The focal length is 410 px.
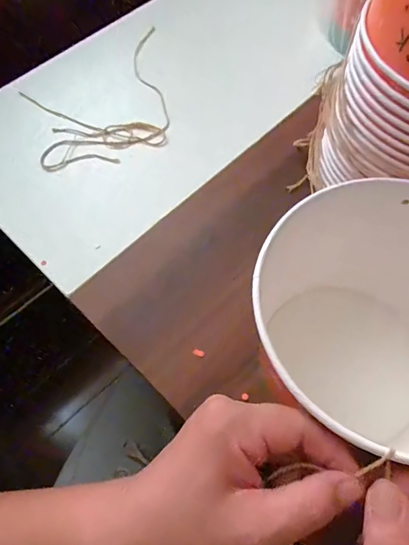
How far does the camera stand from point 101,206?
1.385 ft

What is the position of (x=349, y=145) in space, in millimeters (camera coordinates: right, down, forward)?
(120, -105, 340)

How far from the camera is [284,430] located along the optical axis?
0.640 feet

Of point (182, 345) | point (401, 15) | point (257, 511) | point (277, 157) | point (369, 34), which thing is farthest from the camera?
point (277, 157)

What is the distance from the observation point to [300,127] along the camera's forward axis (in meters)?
0.462

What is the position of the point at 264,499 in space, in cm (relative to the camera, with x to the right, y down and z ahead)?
(2.7, 10.1, 18.3)

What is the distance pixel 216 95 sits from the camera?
49.4 centimetres

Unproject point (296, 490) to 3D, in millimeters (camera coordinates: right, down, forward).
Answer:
(42, 99, 188)

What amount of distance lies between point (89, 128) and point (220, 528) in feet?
1.411

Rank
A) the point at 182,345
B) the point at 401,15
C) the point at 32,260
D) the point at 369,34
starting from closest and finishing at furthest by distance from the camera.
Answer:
the point at 401,15
the point at 369,34
the point at 182,345
the point at 32,260

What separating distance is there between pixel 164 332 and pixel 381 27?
27.8 centimetres

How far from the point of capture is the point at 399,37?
263 millimetres

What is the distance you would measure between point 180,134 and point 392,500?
1.308 ft

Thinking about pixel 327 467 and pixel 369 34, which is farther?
pixel 369 34

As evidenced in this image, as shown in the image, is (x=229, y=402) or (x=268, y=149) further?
(x=268, y=149)

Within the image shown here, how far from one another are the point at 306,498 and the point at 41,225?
0.338 m

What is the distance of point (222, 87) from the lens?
502 mm

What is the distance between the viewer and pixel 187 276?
37.6 centimetres

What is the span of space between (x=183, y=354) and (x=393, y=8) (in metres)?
0.288

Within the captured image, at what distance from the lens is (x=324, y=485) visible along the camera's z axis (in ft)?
0.620

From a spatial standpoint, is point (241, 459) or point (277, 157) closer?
point (241, 459)

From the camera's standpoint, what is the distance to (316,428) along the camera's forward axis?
0.196 m

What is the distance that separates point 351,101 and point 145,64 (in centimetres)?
30.5
